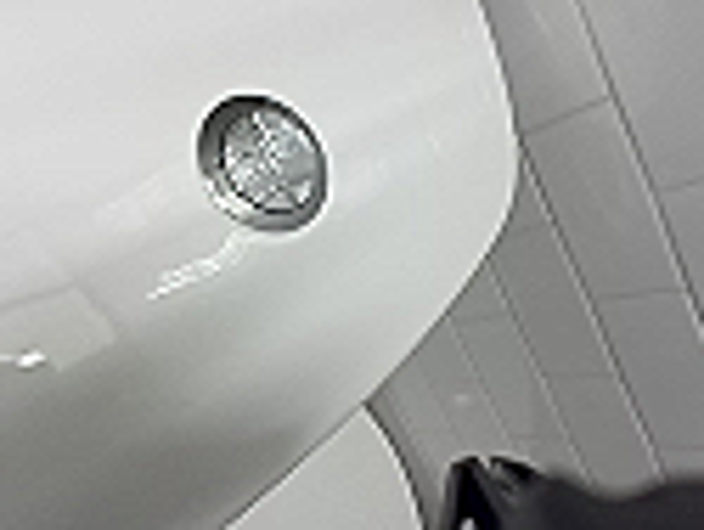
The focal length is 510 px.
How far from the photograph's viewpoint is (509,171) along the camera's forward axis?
1.053 feet

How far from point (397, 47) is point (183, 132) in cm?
13.7

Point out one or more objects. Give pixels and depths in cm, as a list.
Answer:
- flush button (256,160): 20.8 cm

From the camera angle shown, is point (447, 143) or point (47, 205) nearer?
point (47, 205)

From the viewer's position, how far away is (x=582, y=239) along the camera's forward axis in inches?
15.61

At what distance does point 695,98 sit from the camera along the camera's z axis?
1.007 ft

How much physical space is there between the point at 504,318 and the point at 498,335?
0.082 feet

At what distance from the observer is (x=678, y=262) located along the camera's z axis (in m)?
0.356

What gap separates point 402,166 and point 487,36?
13.4 cm

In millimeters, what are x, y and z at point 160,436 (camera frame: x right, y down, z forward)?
(-62, 56, 166)

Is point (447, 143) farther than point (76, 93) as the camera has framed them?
Yes

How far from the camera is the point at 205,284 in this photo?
0.604 feet

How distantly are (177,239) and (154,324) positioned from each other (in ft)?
0.101

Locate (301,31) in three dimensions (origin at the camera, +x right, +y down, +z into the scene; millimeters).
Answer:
(-23, -107, 235)

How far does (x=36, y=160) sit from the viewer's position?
161mm

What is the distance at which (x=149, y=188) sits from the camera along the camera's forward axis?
0.179m

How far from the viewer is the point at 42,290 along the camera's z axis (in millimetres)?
153

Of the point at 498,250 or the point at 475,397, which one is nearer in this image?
the point at 498,250
